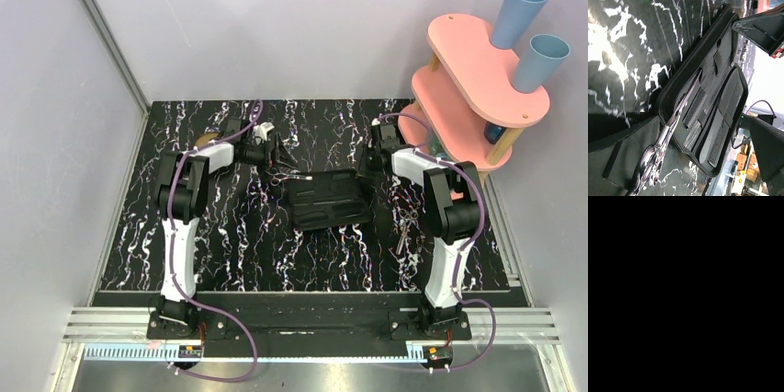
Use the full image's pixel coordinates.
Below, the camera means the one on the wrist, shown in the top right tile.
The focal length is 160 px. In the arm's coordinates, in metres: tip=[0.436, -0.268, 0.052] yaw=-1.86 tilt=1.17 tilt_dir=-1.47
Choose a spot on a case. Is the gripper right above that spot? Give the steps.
Case: pixel (708, 85)
Going straight down, the gripper lands at: (665, 109)
Offset right in the picture ≈ 0.097 m
Offset up in the picture ≈ -0.012 m (as if seen from straight overhead; perspective puts the point's pixel above the landing spot)
Picture right, in the arm's axes = (cos(yaw), sin(yaw)) = (cos(-1.86), sin(-1.86)) = (-0.285, -0.958)
Picture up, in the arm's axes = (-sin(yaw), cos(yaw)) = (0.958, -0.285)
Move = offset right · picture right + offset up · picture up = 0.097 · (-0.285, -0.958) + (-0.012) · (0.958, -0.285) = (-0.039, -0.090) m
New position = tip + move = (0.436, -0.268) + (-0.039, -0.090) = (0.397, -0.358) m
Distance to move = √((-0.039)² + (-0.090)²) = 0.098 m
Lined up (within 0.02 m)? 0.098 ≥ 0.02, so no
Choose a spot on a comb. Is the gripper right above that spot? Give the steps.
Comb: pixel (718, 141)
Going straight down, the gripper lands at: (665, 109)
Offset right in the picture ≈ 0.109 m
Offset up in the picture ≈ -0.126 m
Picture right, in the arm's axes = (cos(yaw), sin(yaw)) = (cos(-1.86), sin(-1.86)) = (-0.285, -0.958)
Picture up, in the arm's axes = (-sin(yaw), cos(yaw)) = (0.958, -0.285)
Move = offset right · picture right + offset up · picture up = 0.109 · (-0.285, -0.958) + (-0.126) · (0.958, -0.285) = (-0.152, -0.069) m
New position = tip + move = (0.436, -0.268) + (-0.152, -0.069) = (0.284, -0.337) m
Distance to move = √((-0.152)² + (-0.069)²) = 0.167 m
Lined up (within 0.02 m)? 0.167 ≥ 0.02, so no
